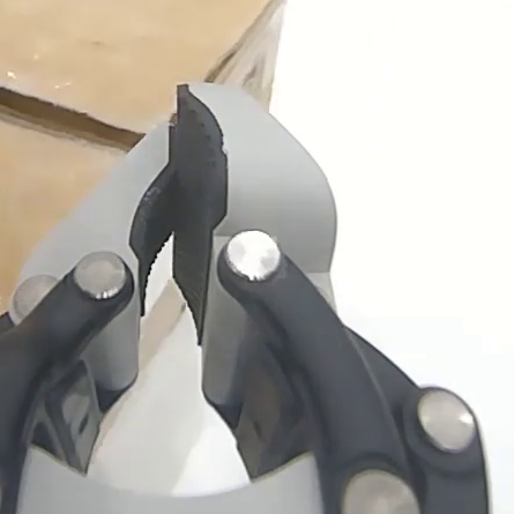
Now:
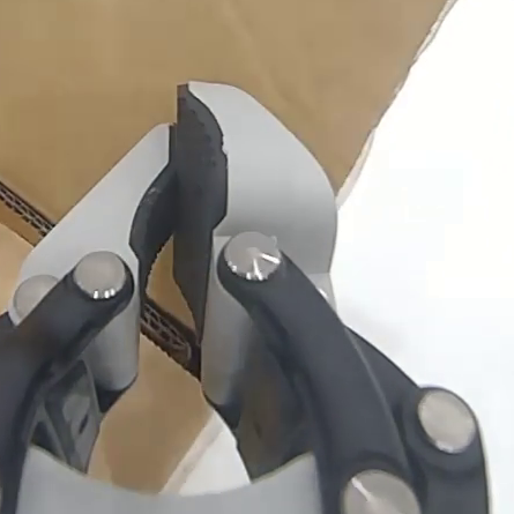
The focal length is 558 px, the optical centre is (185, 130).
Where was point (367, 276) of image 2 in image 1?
[337, 137]
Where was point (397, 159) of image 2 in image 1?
[347, 63]
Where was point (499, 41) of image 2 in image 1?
out of view
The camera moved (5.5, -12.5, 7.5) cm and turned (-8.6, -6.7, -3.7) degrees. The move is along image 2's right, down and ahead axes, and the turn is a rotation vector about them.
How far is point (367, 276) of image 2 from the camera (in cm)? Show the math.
In image 1: (337, 137)
Lens distortion: small
Without the rotation = (337, 137) rotated by (8.6, 6.7, 3.7) degrees = (413, 64)
Disparity in y = 64 − 276 = -212 px
Pixels from centre = 64 − 130 = -66 px
Depth = (focal length × move down − pixels from centre × move ahead) ÷ disparity = (558 × (-12.5) − (-66) × 7.5) ÷ (-212) = (-6975 − (-495)) ÷ (-212) = -6480 ÷ (-212) = 30.6 cm
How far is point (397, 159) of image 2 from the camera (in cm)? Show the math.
In image 1: (347, 63)
Lens distortion: small
Without the rotation = (347, 63) rotated by (8.6, 6.7, 3.7) degrees = (434, -15)
Disparity in y = -15 − 159 = -174 px
Pixels from centre = -15 − 130 = -145 px
Depth = (focal length × move down − pixels from centre × move ahead) ÷ disparity = (558 × (-12.5) − (-145) × 7.5) ÷ (-174) = (-6975 − (-1087.5)) ÷ (-174) = -5887.5 ÷ (-174) = 33.8 cm
